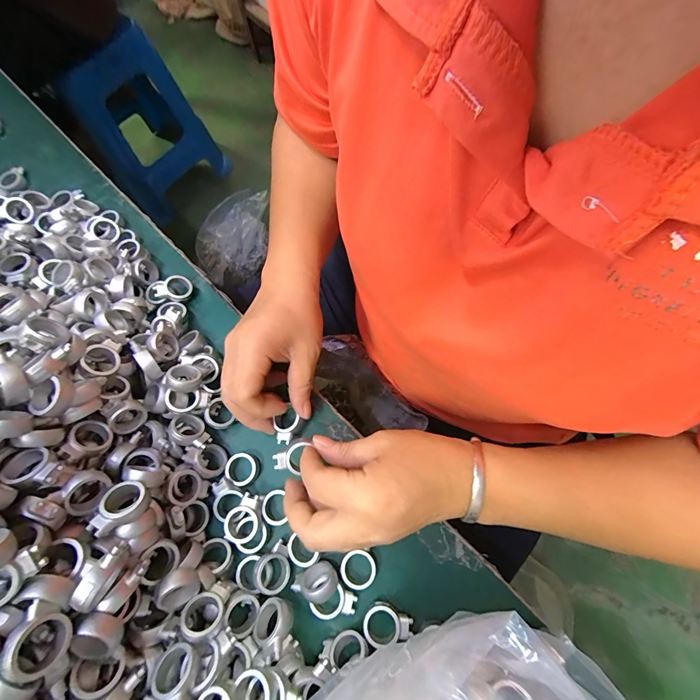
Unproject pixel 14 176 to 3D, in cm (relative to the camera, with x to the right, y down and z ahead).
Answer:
(-39.3, -20.3, 40.1)

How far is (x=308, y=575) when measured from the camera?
0.253m

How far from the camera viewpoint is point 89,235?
347mm

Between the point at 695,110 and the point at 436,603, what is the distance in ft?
0.980

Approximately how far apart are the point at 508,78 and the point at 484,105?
0.033ft

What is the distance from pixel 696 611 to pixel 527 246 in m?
1.238

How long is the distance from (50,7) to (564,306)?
3.167ft

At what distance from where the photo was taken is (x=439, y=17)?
0.120 metres

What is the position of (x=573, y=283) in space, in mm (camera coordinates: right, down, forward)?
(100, -30, 153)

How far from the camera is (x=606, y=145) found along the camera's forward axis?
110mm

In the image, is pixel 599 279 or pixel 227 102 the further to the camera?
pixel 227 102

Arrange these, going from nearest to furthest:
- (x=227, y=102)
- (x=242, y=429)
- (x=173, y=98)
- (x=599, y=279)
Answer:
(x=599, y=279) → (x=242, y=429) → (x=173, y=98) → (x=227, y=102)

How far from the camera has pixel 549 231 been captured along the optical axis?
15.0 centimetres

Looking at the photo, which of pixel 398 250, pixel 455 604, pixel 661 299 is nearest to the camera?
pixel 661 299

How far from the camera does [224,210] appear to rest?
1.068m

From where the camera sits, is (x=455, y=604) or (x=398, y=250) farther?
(x=455, y=604)

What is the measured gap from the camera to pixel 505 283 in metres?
0.181

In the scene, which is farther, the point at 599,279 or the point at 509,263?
the point at 509,263

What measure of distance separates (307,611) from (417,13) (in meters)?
0.346

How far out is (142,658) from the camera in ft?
0.695

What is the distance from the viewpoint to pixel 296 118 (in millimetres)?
269

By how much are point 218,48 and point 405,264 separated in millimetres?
1684

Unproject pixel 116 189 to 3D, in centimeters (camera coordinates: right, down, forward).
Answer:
(-26.8, -18.4, 39.3)
